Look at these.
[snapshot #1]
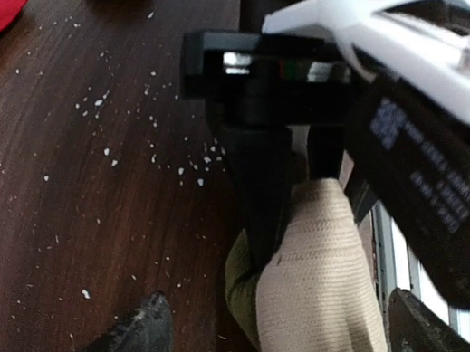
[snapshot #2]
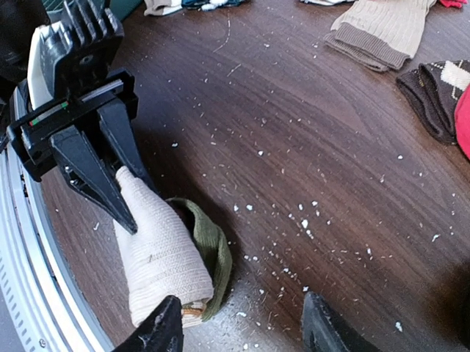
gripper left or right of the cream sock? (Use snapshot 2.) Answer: right
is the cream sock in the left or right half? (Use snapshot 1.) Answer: right
